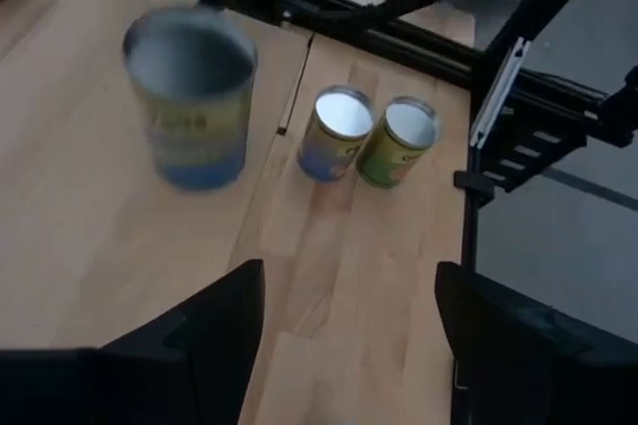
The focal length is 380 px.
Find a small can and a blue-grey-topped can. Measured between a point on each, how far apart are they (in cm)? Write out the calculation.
Small can: at (339, 125), depth ≈ 39.5 cm
Blue-grey-topped can: at (190, 54), depth ≈ 20.9 cm
Offset in the image plane ≈ 9.0 cm
Depth offset = 39.5 − 20.9 = 18.6 cm
Total distance = √(offset in the image plane² + depth offset²) = √(9.0² + 18.6²) = 20.7 cm
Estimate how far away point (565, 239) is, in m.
1.529
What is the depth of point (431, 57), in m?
0.592
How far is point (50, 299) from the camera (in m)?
0.223
